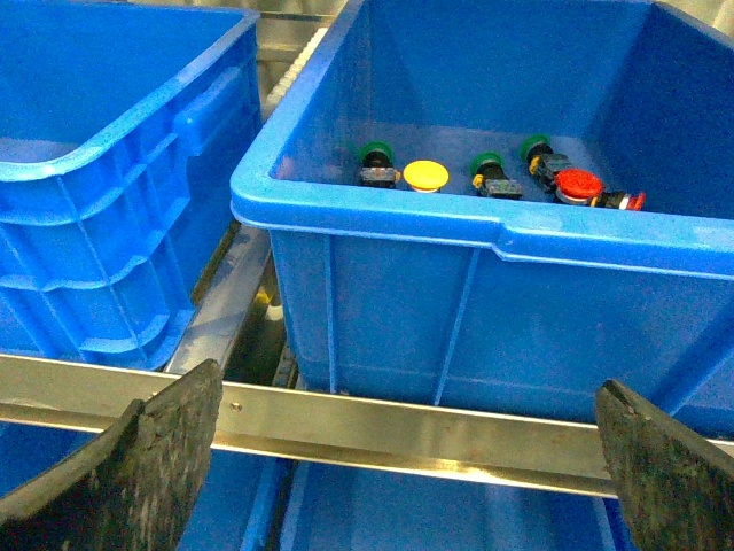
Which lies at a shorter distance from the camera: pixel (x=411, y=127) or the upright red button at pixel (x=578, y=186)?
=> The upright red button at pixel (x=578, y=186)
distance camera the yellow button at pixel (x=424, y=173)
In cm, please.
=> 45.4 centimeters
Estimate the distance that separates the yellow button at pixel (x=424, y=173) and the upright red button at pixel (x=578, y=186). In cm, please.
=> 16.3 centimeters
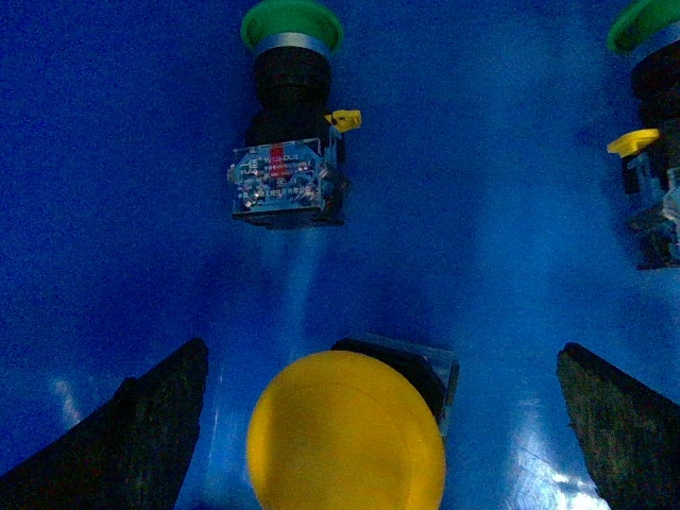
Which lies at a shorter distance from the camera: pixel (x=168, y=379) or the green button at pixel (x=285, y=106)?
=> Pixel (x=168, y=379)
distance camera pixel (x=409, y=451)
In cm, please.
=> 7.4 centimeters
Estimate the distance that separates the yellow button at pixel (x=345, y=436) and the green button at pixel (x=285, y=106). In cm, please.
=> 11.6 centimeters
